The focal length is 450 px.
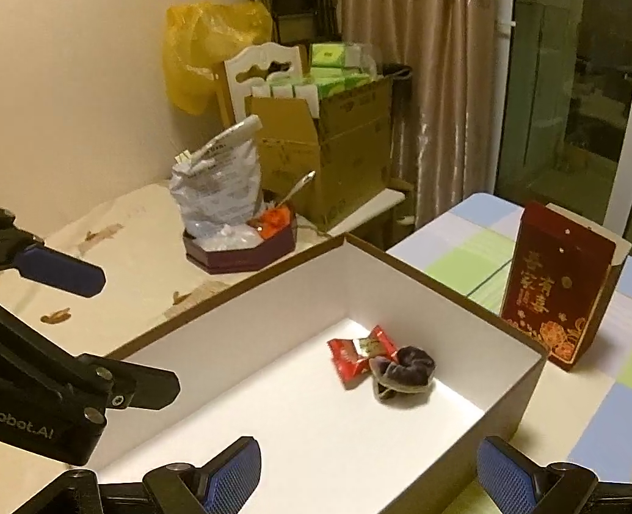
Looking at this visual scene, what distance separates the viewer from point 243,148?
1194 mm

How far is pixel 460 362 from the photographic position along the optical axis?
0.41 metres

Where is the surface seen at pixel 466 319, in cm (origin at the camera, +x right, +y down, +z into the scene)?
(13.4, 5.4, 38.8)

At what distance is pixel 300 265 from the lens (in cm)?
46.3

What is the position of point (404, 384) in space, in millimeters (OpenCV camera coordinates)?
(84, 120, 415)

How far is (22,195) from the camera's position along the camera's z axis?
4.430ft

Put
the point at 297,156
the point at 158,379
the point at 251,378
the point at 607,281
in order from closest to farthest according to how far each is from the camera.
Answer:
the point at 158,379
the point at 607,281
the point at 251,378
the point at 297,156

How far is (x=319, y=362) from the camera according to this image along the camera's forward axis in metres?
0.48

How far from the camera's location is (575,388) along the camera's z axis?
1.389 feet

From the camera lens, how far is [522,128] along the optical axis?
7.229ft

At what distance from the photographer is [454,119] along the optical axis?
1.60 meters

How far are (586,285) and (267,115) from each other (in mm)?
1044

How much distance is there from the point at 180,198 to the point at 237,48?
609 millimetres

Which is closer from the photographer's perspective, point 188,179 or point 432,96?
point 188,179

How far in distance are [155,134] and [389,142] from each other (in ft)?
2.82

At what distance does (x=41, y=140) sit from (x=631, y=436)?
66.96 inches

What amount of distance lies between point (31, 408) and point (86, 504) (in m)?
0.06

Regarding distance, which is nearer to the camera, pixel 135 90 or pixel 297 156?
pixel 297 156

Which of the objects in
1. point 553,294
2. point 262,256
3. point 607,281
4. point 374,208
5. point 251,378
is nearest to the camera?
point 607,281

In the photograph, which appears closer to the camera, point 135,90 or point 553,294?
point 553,294

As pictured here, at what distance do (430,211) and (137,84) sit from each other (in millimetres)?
1213

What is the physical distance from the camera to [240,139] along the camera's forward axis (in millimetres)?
1178

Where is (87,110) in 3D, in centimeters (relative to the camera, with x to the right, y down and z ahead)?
(-79.6, -53.5, 139.5)
